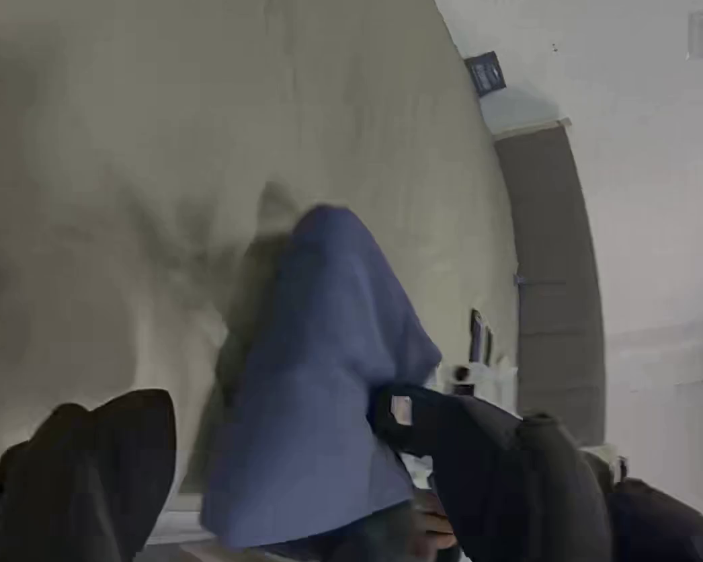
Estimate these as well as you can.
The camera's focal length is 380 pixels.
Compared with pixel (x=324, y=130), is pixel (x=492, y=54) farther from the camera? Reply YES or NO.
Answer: YES
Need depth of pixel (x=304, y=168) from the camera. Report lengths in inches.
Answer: 9.1
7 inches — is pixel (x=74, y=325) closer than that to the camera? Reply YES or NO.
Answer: YES
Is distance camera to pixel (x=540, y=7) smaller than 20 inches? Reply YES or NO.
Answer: NO
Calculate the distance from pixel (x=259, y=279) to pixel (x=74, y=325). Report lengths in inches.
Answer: 3.9
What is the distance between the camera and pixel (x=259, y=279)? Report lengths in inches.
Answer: 7.6
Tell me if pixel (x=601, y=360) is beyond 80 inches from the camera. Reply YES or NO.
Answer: NO
